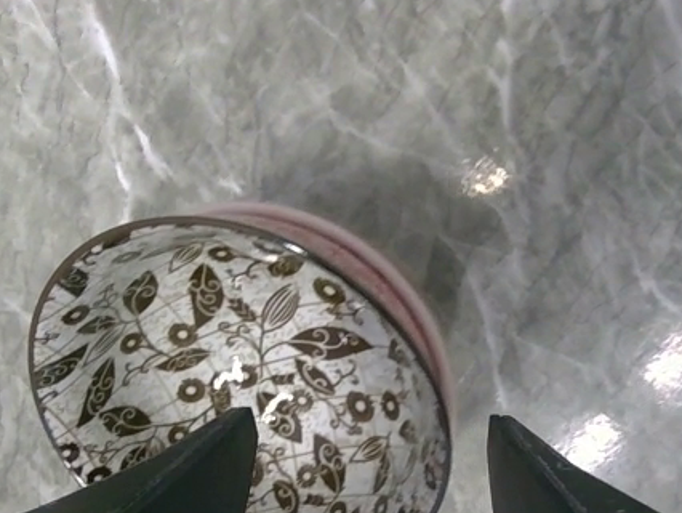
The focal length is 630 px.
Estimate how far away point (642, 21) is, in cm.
18.8
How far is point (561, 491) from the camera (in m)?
0.10
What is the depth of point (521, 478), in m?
0.11
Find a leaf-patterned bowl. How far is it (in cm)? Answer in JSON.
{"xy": [178, 319], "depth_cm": 19.4}
